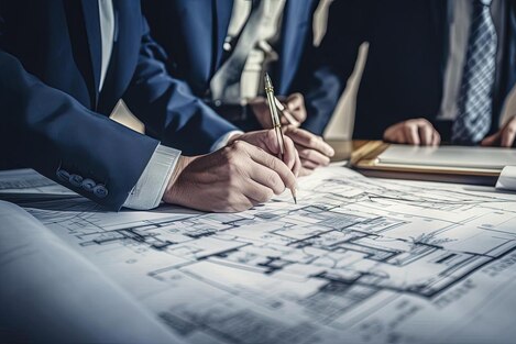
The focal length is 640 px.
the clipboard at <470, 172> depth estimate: 87.7 cm
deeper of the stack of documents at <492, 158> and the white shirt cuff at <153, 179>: The stack of documents
